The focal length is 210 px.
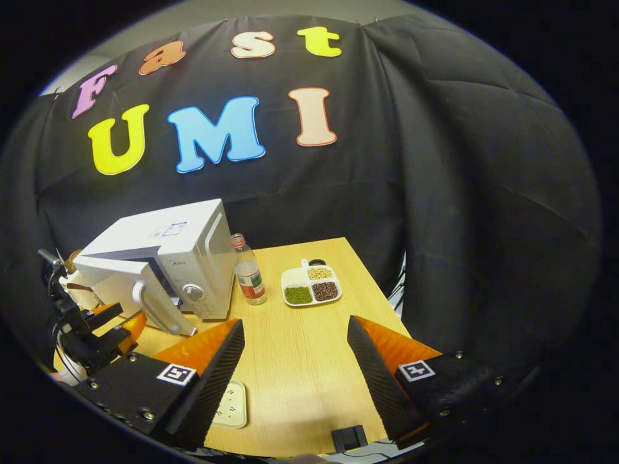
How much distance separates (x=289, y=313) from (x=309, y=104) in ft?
2.658

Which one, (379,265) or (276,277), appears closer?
(276,277)

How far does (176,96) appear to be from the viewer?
50.2cm

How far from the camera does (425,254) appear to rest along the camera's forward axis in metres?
0.718

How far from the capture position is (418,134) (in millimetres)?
614

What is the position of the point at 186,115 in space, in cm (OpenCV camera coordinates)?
(-44.6, -50.6, 55.3)

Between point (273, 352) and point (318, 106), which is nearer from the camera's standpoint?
point (273, 352)

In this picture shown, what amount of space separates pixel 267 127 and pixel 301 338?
764 mm

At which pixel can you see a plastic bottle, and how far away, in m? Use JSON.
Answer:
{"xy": [248, 274], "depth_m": 0.457}

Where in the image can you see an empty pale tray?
[231, 406]

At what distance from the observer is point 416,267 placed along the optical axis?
2.561 ft

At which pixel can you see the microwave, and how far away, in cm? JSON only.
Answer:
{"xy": [189, 238], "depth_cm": 36.1}

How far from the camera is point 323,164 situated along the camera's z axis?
76.8 cm

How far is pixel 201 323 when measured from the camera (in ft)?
1.390

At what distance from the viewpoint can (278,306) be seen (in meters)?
0.497

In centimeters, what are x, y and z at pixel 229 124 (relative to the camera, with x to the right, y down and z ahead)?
(-28.4, -45.4, 62.1)

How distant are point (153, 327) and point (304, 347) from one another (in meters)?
0.405

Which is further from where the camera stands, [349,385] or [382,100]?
[382,100]

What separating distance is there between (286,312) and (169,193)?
2.147ft

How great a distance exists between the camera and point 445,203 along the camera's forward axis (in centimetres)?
60.5
